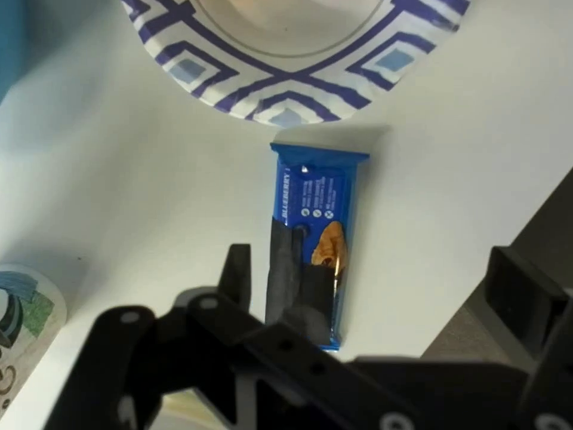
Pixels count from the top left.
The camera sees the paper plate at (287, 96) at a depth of 18.9 cm.
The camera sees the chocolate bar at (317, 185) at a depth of 22.1 cm.
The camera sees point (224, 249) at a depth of 26.0 cm.
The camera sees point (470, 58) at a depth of 20.4 cm.
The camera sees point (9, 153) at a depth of 24.7 cm.
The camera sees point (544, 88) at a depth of 20.6 cm.
